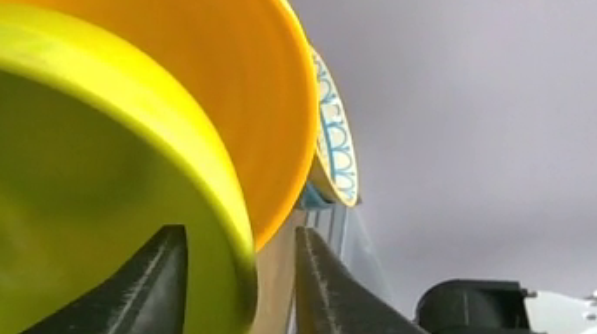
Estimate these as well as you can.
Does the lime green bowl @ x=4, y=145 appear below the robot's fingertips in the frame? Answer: No.
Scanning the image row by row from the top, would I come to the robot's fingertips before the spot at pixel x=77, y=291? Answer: Yes.
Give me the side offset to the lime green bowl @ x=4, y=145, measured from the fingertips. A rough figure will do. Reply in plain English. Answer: The side offset from the fingertips to the lime green bowl works out to 6 cm to the left.
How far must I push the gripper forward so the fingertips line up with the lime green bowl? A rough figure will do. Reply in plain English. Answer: Measured along the approach axis, the fingertips are short of the lime green bowl by 3 cm.
